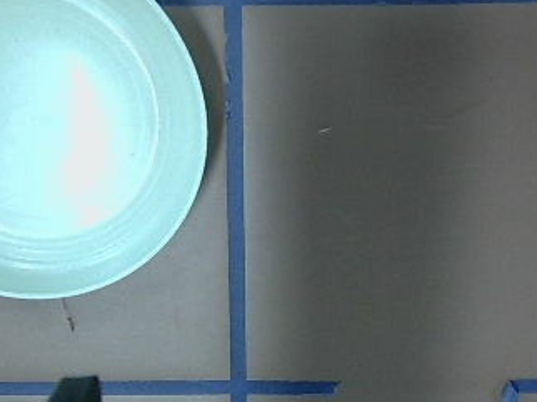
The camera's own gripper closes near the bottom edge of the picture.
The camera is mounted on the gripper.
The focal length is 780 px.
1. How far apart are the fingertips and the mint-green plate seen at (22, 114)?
About 32.4 centimeters straight-line.
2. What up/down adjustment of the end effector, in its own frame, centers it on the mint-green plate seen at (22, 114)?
It's 3.1 centimeters up.
